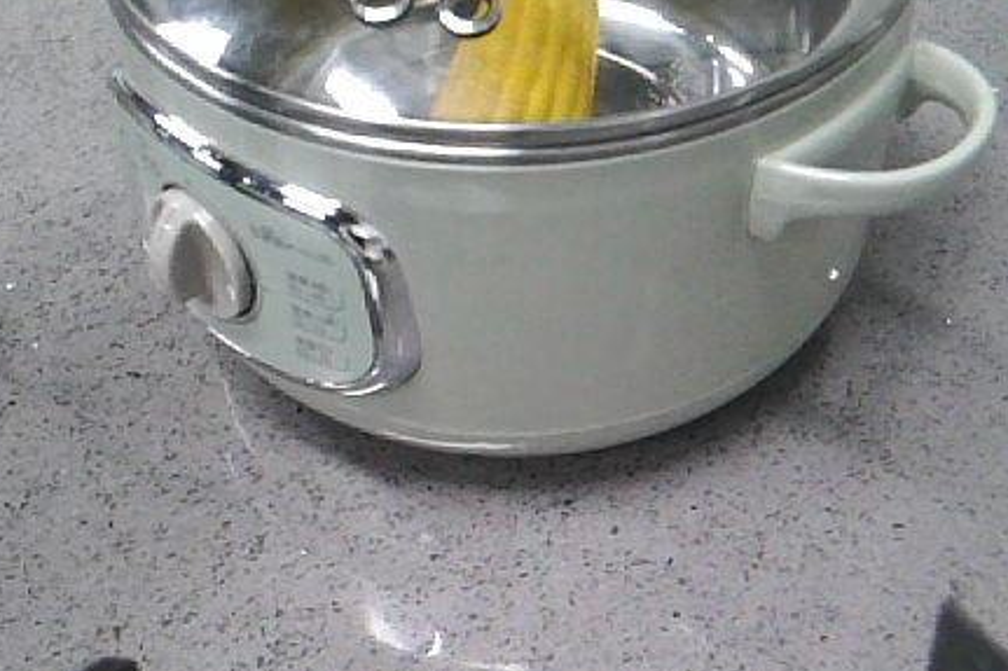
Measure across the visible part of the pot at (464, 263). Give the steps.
Actual span ≈ 22.2 cm
Opposite edges: (134, 168), (964, 168)
Apparent span = 964 − 134 = 830 px
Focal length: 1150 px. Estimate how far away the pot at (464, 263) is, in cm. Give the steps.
Distance from the camera = focal length × actual span / apparent span = 1150 × 22.2 / 830 = 30.8 cm
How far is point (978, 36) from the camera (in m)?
0.53
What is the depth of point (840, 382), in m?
0.40
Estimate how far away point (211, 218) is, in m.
0.31
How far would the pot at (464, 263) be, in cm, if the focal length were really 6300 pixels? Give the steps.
Distance from the camera = focal length × actual span / apparent span = 6300 × 22.2 / 830 = 168.5 cm
